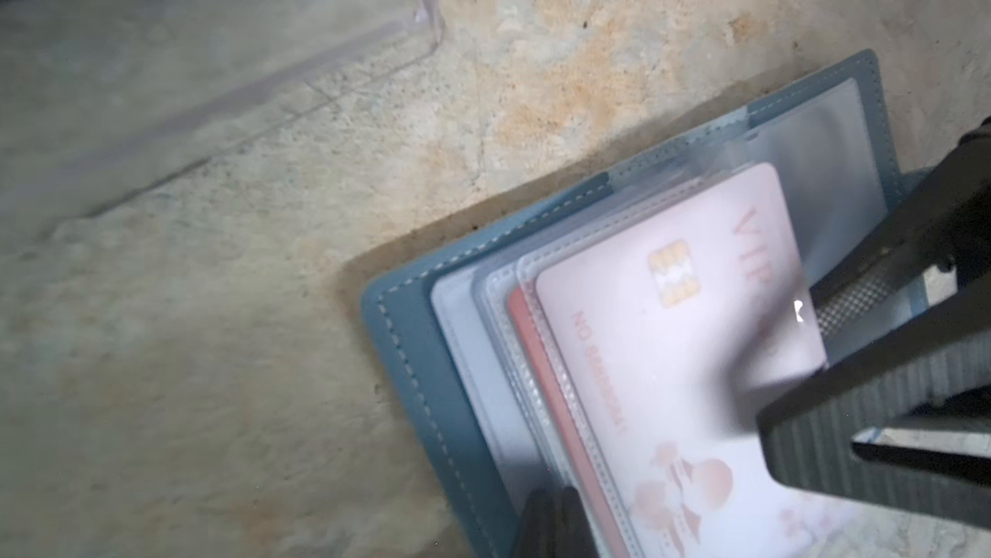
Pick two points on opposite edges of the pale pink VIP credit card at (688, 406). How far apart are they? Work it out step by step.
Real size ≈ 5.3 cm
Edge pixels: (596, 444), (823, 352)
Size in the image = sqrt((823 - 596)^2 + (444 - 352)^2) = 245 px
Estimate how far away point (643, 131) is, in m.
0.112
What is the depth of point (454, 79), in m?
0.093
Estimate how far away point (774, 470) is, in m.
0.088
